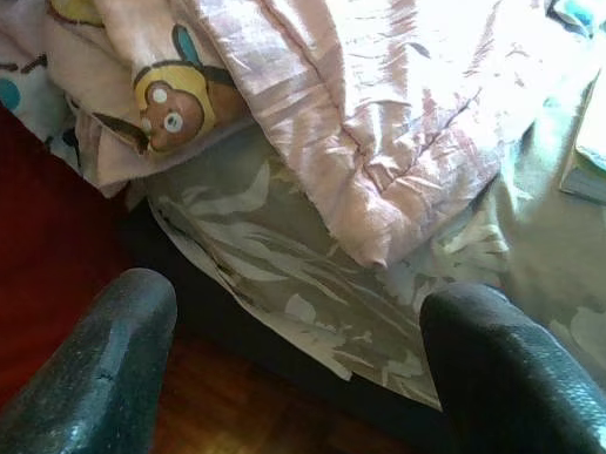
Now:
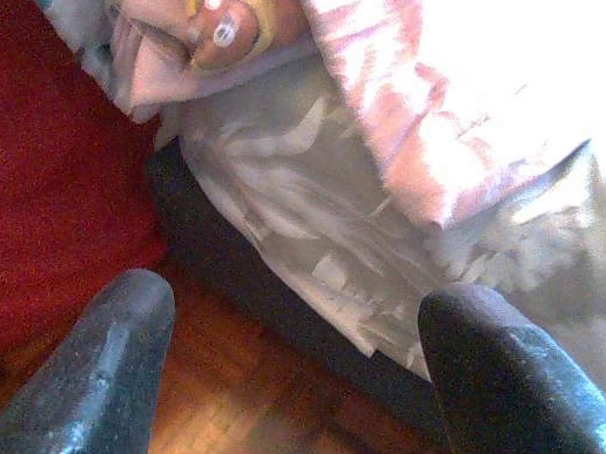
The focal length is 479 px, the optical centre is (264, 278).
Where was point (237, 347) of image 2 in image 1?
[229, 386]
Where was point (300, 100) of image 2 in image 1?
[248, 165]
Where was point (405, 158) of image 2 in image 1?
[345, 208]
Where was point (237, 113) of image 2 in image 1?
[197, 179]
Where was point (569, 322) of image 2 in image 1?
hidden
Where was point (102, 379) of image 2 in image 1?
on the gripper
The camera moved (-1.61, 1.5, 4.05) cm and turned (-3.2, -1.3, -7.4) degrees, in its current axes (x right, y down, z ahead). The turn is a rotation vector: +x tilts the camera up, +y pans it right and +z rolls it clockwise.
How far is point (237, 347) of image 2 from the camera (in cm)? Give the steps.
Match in image 1: (229, 386)
Lens distortion: small
Without the rotation = (229, 386) rotated by (3.2, 1.3, 7.4) degrees = (228, 354)
Shift in x = 228 - 237 = -9 px, too small to triangulate
Estimated depth ≈ 68.7 cm
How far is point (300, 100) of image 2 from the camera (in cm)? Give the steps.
Match in image 1: (248, 165)
Lens distortion: small
Without the rotation = (248, 165) rotated by (3.2, 1.3, 7.4) degrees = (275, 136)
Shift in y = 136 - 100 = 36 px
Pixels from centre = 136 - 278 = -142 px
Depth = (focal length * move down - pixels from centre * move ahead) / shift = (479 * 1.5 - (-142) * 4.05) / 36 = (718.5 - (-575.1)) / 36 = 1293.6 / 36 = 35.9 cm
